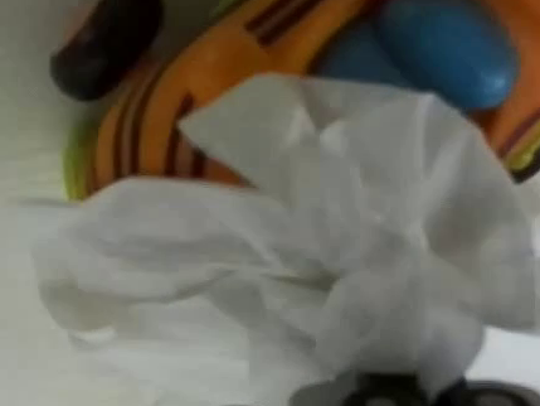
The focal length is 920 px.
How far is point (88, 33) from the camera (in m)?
0.201
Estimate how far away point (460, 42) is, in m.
0.160
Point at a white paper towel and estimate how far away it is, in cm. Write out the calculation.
Position in the image: (345, 267)
Endpoints: (348, 371), (377, 86)
Span in pixels = sqrt((377 - 348)^2 + (371 - 86)^2) = 286 px
True span: about 4.6 cm
Distance = focal length * true span / span in pixels = 920 * 4.6 / 286 = 14.8 cm
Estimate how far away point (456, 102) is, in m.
0.165
